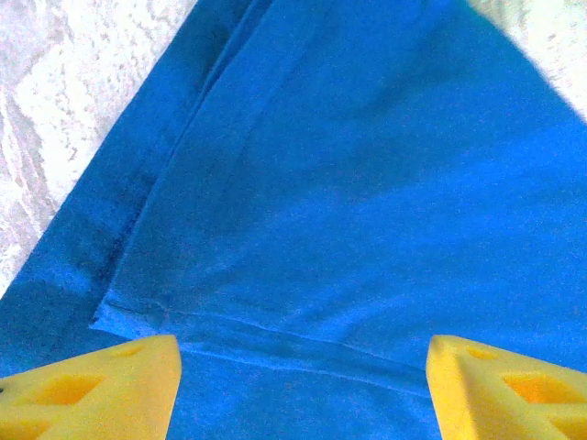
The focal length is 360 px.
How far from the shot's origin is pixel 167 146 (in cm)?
10.9

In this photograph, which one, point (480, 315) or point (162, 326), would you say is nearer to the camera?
point (162, 326)

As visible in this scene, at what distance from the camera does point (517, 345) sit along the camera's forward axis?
0.176 meters

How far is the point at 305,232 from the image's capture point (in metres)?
0.127

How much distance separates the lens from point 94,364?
73 millimetres

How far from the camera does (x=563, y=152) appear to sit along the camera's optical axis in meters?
0.163

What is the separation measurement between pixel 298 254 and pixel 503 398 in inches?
3.07

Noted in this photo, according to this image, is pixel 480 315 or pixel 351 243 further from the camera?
pixel 480 315

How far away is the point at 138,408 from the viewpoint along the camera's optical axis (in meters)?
0.072

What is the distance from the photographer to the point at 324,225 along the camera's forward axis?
0.423 feet

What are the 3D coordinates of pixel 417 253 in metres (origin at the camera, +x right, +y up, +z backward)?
(0.049, -0.013, -0.146)

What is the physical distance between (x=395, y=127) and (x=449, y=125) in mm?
25

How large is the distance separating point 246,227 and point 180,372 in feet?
0.157

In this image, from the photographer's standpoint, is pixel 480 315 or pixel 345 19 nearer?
pixel 345 19

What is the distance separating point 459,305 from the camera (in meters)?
0.157

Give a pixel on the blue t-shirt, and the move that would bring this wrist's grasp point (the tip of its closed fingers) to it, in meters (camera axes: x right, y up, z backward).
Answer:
(348, 183), offset (0.017, 0.048, -0.038)

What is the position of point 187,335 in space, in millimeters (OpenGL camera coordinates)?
(-37, -38, -120)

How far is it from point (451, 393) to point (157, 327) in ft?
0.289
